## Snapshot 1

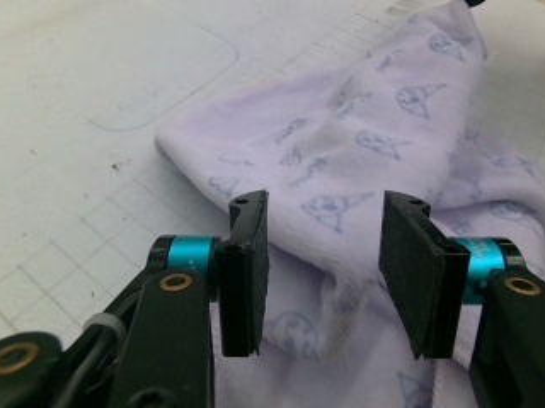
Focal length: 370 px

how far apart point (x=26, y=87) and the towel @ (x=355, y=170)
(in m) 0.264 metres.
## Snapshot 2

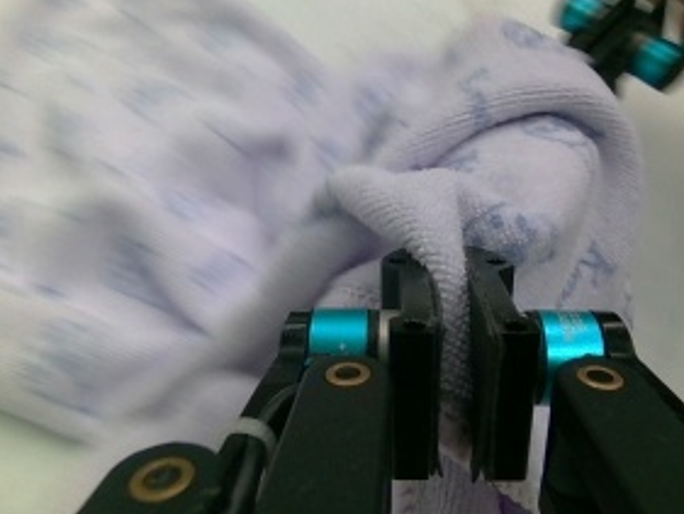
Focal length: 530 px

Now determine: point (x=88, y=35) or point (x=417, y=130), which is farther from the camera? Point (x=88, y=35).
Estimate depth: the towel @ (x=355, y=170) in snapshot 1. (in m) 0.182 metres.
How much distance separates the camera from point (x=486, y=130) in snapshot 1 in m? 0.295 metres.
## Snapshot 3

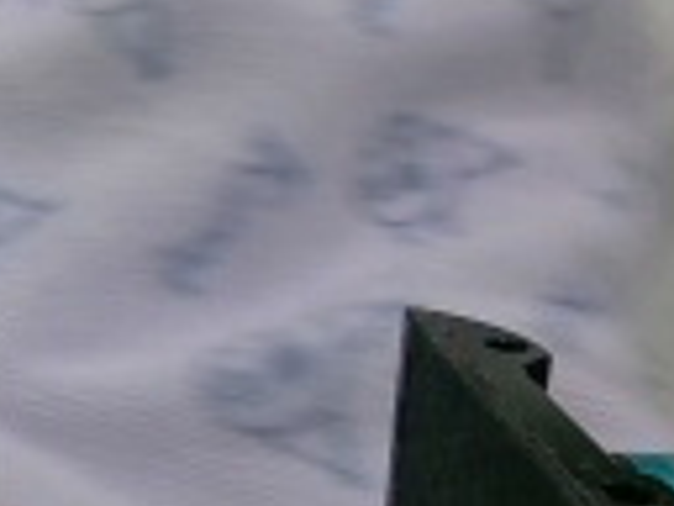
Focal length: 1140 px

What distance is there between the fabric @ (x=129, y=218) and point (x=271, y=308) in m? 0.033 metres.
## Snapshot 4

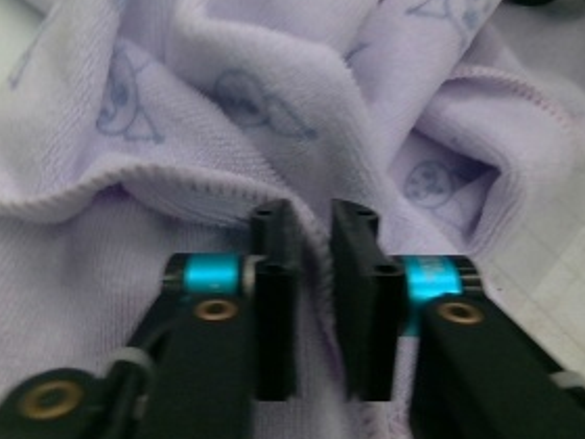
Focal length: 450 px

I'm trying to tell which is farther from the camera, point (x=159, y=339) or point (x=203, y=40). Point (x=203, y=40).
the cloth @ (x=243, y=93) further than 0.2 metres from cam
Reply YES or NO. NO.
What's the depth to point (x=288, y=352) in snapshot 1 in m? 0.179 metres.
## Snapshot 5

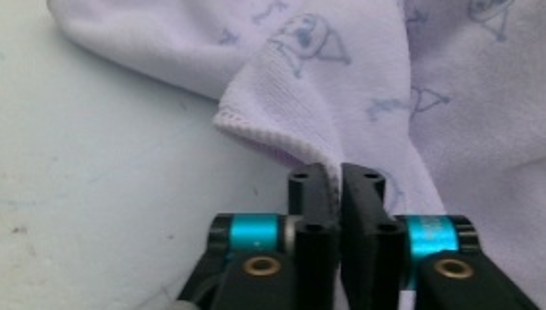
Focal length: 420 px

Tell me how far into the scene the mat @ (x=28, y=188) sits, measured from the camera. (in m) 0.171 metres.
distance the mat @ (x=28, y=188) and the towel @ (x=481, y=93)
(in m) 0.187 metres.
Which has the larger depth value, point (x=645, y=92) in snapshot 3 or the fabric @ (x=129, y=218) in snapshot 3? Point (x=645, y=92) in snapshot 3.
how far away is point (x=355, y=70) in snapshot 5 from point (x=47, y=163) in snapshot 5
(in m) 0.131 metres.
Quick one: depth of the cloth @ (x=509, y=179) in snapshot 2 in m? 0.147 metres.
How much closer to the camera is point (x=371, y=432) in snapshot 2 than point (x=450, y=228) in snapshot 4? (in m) 0.072 metres.
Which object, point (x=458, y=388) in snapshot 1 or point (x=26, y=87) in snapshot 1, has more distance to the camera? Point (x=26, y=87) in snapshot 1.
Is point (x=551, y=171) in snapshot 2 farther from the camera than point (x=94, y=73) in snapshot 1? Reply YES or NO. NO.
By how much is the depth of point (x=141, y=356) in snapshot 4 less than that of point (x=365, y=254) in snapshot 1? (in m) 0.099 metres.
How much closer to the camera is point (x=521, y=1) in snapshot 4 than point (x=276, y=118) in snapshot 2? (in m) 0.090 metres.
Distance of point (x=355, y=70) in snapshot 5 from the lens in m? 0.154 metres.
